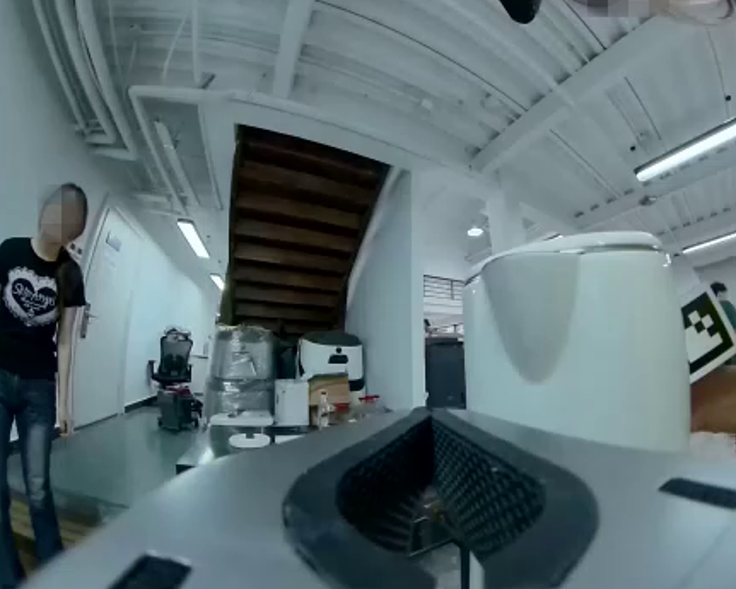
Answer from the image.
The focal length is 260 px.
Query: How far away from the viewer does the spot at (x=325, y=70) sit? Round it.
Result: 145 centimeters, roughly.
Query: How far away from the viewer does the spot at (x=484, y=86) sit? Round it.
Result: 135 centimeters, roughly.
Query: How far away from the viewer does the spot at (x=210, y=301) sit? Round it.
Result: 578 centimeters, roughly.
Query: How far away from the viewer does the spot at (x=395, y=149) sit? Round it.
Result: 182 centimeters, roughly.
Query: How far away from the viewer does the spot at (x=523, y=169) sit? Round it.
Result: 208 centimeters, roughly.
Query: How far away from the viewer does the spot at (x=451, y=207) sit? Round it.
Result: 264 centimeters, roughly.
